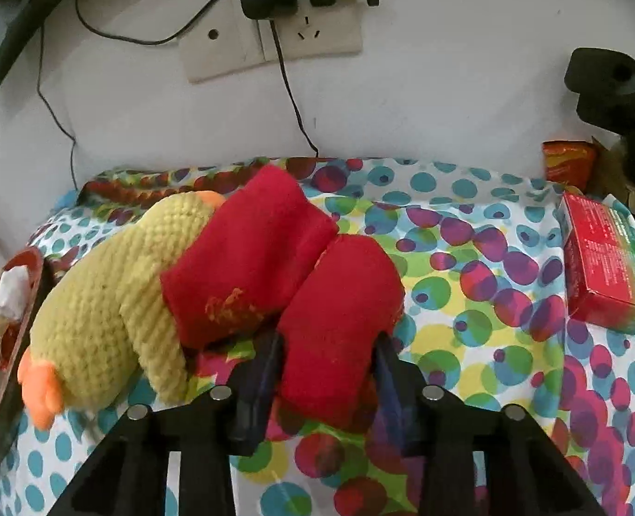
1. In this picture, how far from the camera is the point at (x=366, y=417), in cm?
Estimated at 12.1 cm.
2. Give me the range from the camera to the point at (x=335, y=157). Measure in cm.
It's about 27.6 cm away.
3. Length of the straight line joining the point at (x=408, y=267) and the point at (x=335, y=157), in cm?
approx 15.1 cm
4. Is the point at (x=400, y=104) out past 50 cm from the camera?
no
